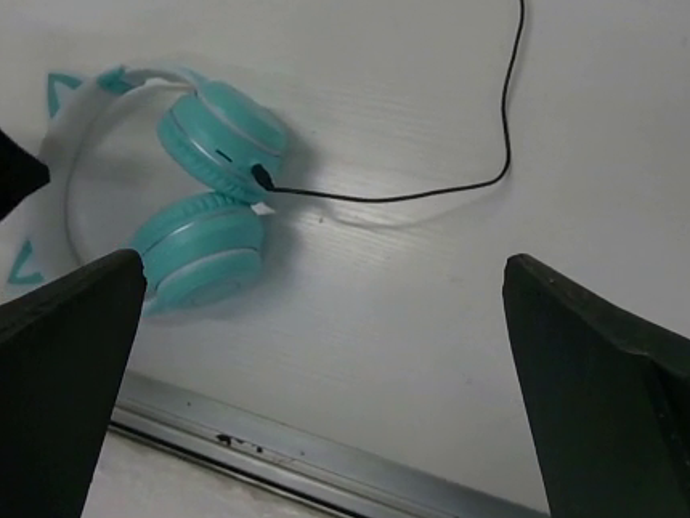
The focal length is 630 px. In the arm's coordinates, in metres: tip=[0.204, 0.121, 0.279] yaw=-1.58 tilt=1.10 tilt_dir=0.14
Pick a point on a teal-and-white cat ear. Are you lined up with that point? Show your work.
Teal-and-white cat ear: pixel (61, 84)
Going straight down, the gripper lands at: (460, 298)
Gap right in the picture ≈ -0.289 m
Gap up in the picture ≈ 0.161 m
Picture right, in the arm's axes = (cos(yaw), sin(yaw)) = (cos(-1.58), sin(-1.58)) = (-0.009, -1.000)
Picture up, in the arm's axes = (-sin(yaw), cos(yaw)) = (1.000, -0.009)
Move = gap right × picture right + gap up × picture up = -0.289 × (-0.009, -1.000) + 0.161 × (1.000, -0.009) = (0.164, 0.288) m
Goal = tip + move = (0.204, 0.121) + (0.164, 0.288) = (0.368, 0.409) m
Distance to move = √(0.164² + 0.288²) = 0.331 m
Lined up (within 0.02 m)? 0.331 ≥ 0.02, so no
